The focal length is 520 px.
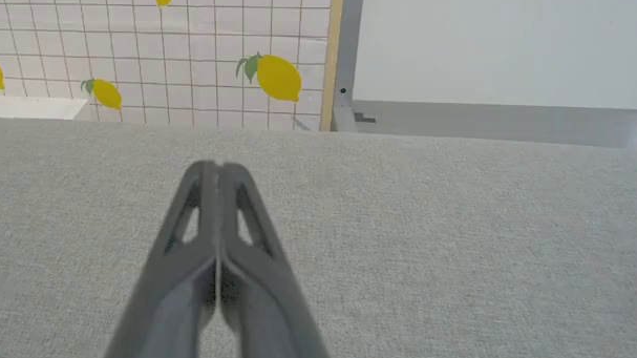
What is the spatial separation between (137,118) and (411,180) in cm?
71.0

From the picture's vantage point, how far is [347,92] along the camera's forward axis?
1138 millimetres

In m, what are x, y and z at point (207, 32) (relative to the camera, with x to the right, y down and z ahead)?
(-0.192, -0.258, 0.880)

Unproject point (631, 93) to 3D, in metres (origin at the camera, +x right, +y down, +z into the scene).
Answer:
(0.612, -0.174, 1.173)

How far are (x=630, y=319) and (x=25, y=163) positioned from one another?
389 mm

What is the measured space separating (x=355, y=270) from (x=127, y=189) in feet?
0.53

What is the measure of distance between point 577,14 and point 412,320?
983 millimetres

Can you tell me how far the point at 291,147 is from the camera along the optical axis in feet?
1.39

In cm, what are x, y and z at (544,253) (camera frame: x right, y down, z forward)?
(12.7, 4.2, 34.0)

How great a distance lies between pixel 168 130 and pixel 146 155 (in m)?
0.05

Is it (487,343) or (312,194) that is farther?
(312,194)

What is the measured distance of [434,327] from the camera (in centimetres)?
27.9

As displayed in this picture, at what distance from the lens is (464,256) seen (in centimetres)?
32.6

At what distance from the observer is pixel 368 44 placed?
1.09 m

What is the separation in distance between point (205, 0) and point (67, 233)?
2.122ft

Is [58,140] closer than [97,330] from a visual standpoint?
No

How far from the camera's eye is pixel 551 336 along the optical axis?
0.935ft

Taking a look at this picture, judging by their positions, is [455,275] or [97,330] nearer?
[97,330]

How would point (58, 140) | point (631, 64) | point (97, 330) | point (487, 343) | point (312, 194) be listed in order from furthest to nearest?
point (631, 64) → point (58, 140) → point (312, 194) → point (487, 343) → point (97, 330)

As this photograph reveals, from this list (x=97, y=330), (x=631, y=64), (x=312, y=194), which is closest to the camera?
(x=97, y=330)

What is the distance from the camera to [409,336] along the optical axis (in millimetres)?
272

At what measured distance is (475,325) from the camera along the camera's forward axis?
284 mm

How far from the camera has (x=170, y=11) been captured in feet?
2.81
